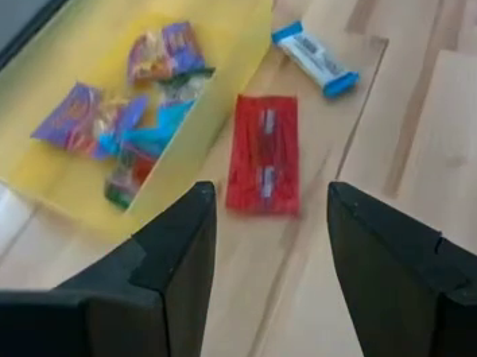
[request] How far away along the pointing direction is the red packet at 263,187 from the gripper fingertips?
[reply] 19.8 cm.
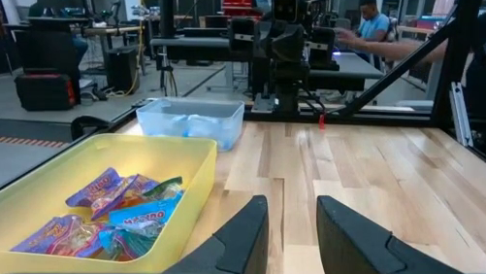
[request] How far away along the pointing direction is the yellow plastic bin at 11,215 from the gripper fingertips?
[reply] 18.5 cm.
